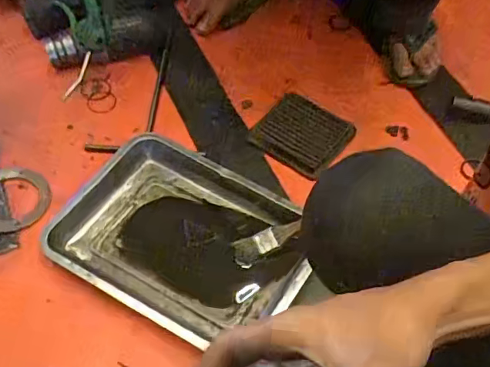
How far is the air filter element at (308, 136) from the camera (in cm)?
84.6
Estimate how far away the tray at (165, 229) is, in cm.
73.6
